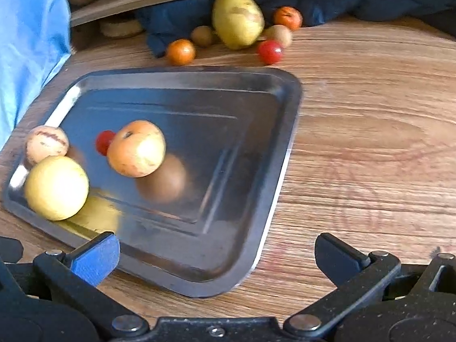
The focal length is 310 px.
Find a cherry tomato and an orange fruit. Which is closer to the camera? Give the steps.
Cherry tomato: pixel (269, 51), depth: about 27.6 cm
Orange fruit: pixel (136, 147), depth: about 22.4 cm
Comparison: 22.4 < 27.6
Answer: orange fruit
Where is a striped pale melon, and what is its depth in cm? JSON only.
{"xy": [46, 143], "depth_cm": 27.6}
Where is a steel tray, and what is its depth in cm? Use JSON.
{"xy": [270, 162], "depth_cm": 21.0}
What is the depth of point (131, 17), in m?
0.401
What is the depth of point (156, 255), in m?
0.207
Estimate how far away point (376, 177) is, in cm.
19.0
